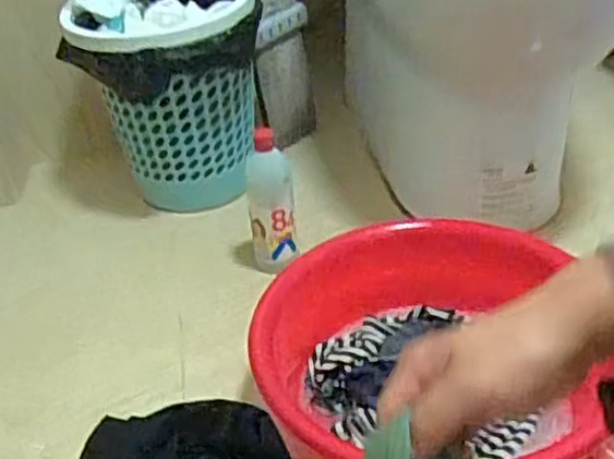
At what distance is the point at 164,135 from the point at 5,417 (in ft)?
1.432

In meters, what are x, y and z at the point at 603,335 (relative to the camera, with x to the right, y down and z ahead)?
(0.151, 0.055, 0.378)

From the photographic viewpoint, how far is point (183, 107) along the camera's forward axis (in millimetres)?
1022

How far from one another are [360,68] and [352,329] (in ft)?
1.609

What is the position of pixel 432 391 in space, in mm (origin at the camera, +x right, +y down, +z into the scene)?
(65, 85, 376)

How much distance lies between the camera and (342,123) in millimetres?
1297

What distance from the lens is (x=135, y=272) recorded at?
104.5 cm

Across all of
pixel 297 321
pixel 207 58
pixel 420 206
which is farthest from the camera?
pixel 420 206

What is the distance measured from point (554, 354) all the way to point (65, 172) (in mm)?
1031

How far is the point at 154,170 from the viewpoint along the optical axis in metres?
1.084

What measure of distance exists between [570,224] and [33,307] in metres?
0.782

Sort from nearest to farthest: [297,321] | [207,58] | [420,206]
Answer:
1. [297,321]
2. [207,58]
3. [420,206]

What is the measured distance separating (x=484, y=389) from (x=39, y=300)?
80.2 cm

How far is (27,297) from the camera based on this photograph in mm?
1028

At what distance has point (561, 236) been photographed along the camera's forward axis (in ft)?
3.617

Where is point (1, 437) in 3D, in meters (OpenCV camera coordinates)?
(-0.349, 0.237, 0.802)

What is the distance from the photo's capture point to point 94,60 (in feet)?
3.225

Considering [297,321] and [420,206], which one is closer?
[297,321]

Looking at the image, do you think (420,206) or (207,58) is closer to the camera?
(207,58)

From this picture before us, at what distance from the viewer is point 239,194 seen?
3.725 ft

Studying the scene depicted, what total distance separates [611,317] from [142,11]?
0.880 m

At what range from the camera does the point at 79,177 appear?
125.1cm
